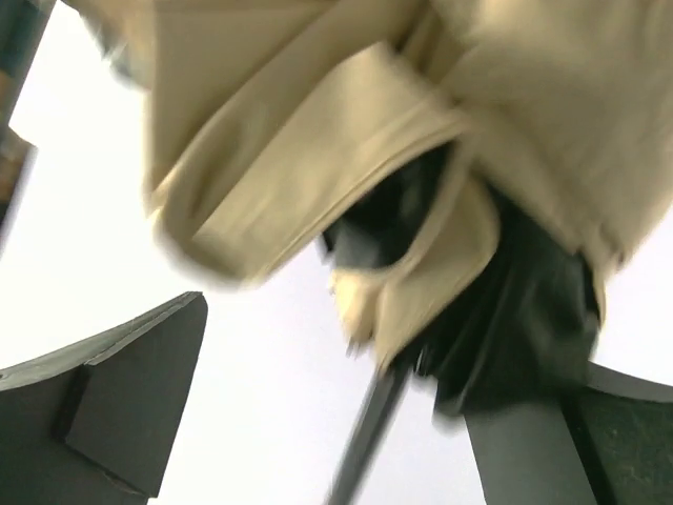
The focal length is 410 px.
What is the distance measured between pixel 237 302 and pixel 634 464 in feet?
1.498

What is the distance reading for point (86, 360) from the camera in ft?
0.278

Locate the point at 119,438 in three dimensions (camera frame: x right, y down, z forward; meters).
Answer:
(-0.050, 0.041, 0.092)

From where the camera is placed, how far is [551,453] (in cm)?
7.4

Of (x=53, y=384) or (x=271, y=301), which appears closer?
(x=53, y=384)

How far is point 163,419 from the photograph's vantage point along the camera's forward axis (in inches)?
4.51

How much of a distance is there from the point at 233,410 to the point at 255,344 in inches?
3.32

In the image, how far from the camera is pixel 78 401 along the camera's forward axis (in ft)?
0.253

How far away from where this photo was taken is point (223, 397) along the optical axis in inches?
19.10

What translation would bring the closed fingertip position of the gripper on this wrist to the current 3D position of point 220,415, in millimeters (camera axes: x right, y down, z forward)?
(-135, 168, 337)

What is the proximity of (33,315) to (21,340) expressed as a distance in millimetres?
35

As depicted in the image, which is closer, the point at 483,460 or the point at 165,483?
the point at 483,460

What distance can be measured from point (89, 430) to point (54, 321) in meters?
0.485

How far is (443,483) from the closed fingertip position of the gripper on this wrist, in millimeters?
409

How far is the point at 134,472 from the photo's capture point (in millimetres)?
99

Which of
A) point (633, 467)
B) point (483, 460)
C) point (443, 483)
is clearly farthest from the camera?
point (443, 483)

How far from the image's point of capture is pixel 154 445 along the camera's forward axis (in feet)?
0.358

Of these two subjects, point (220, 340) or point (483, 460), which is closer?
point (483, 460)

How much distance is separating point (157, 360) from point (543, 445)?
94 millimetres

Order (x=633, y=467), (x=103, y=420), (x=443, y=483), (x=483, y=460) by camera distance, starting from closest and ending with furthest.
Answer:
1. (x=633, y=467)
2. (x=103, y=420)
3. (x=483, y=460)
4. (x=443, y=483)

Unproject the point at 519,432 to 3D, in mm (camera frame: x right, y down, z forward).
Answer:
(39, 38, 88)

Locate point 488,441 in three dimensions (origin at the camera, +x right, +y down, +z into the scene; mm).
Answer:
(38, 47, 105)

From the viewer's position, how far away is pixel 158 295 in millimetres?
443

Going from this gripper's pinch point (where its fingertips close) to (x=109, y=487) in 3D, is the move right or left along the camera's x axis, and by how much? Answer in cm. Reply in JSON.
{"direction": "left", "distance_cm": 4.4}

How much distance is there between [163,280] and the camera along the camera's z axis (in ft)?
1.451

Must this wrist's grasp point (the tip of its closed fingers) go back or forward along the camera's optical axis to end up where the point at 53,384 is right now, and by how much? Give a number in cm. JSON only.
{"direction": "back", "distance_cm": 7.8}
